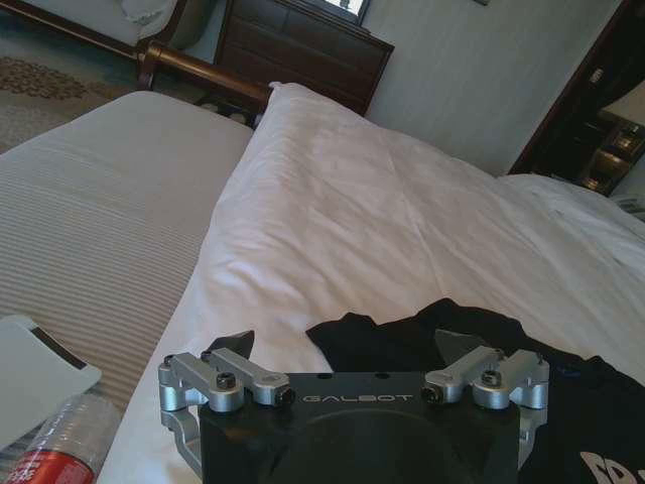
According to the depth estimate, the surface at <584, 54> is 321 cm from the camera.
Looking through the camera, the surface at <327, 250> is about 57 cm away.
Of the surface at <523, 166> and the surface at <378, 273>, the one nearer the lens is the surface at <378, 273>.
